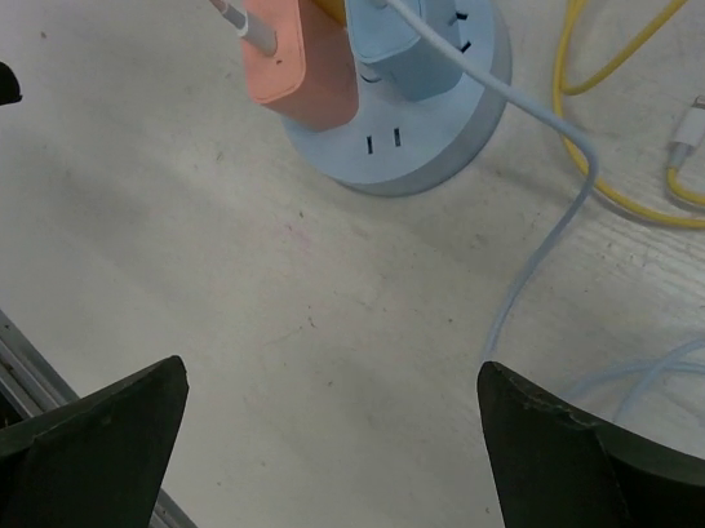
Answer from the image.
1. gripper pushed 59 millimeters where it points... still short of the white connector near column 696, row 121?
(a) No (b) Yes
b
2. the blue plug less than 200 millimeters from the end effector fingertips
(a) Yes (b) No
a
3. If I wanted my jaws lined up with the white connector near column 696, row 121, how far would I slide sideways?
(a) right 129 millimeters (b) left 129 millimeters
a
